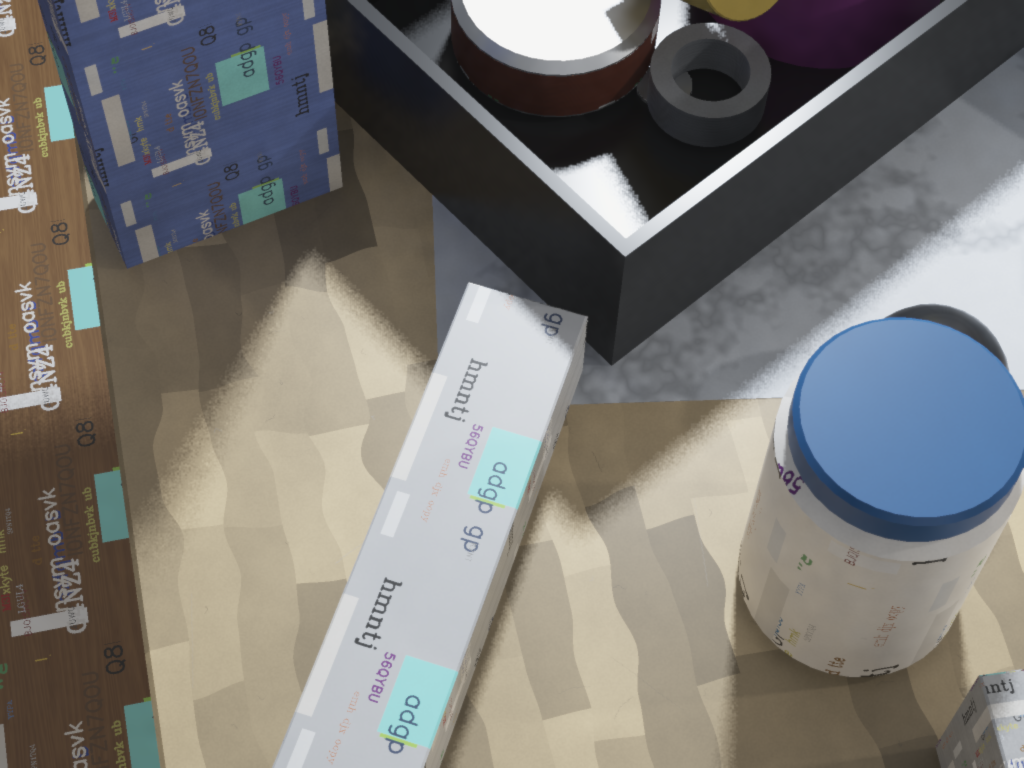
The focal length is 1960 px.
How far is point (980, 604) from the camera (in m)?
0.701
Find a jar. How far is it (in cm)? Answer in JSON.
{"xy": [881, 495], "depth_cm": 58.6}
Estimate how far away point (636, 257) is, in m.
0.690
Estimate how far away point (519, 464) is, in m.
0.680
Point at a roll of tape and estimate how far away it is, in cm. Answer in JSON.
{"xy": [714, 55], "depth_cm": 80.5}
